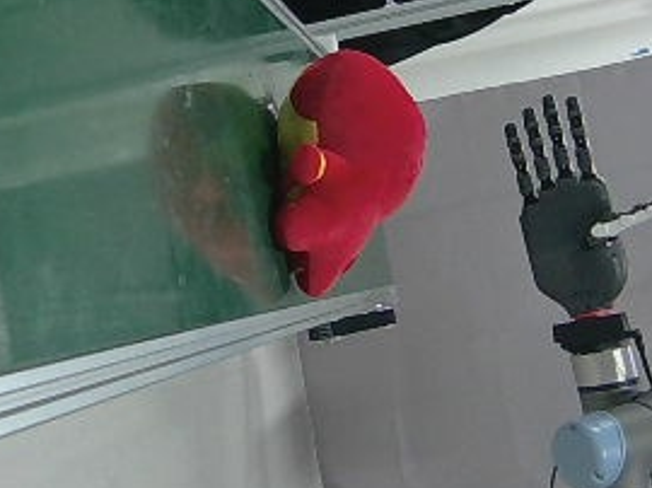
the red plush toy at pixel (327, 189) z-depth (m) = 0.830
